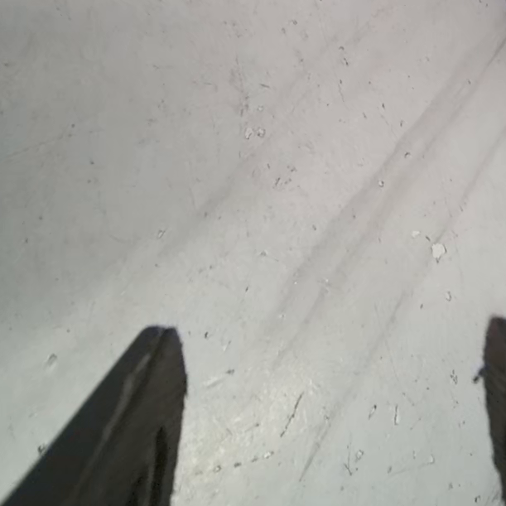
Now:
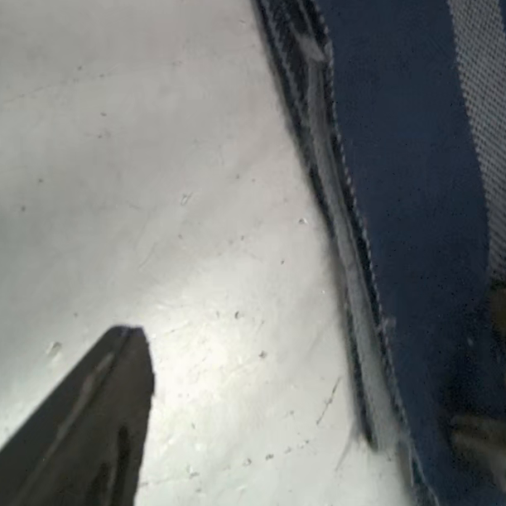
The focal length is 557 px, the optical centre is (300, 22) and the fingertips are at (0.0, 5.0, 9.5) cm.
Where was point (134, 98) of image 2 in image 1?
[117, 149]
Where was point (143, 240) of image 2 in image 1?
[124, 268]
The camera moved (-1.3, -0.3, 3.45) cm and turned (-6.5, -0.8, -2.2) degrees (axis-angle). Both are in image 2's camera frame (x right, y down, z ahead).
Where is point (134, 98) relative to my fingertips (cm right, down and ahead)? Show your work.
Match in image 1: (117, 149)
Lens distortion: small, but non-square pixels can throw off triangulation
Depth by eye ~ 13.9 cm
Right of the camera = (x - centre x) * depth / focal length = (134 - 300) * 13.9 / 557 = -4.1 cm
Down from the camera = (y - centre y) * depth / focal length = (98 - 22) * 13.9 / 557 = 1.9 cm
Offset = (right, down, depth) - fingertips = (-4.1, 1.9, 13.9) - (0.0, 5.0, 9.5) = (-4.1, -3.1, 4.4) cm
Between the fingers? no
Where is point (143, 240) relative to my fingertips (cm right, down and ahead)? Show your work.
Match in image 1: (124, 268)
Lens distortion: small, but non-square pixels can throw off triangulation
Depth by eye ~ 13.6 cm
Right of the camera ~ -3.8 cm
Down from the camera ~ 5.0 cm
Offset = (right, down, depth) - fingertips = (-3.8, 5.0, 13.6) - (0.0, 5.0, 9.5) = (-3.8, 0.0, 4.1) cm
Between the fingers? no
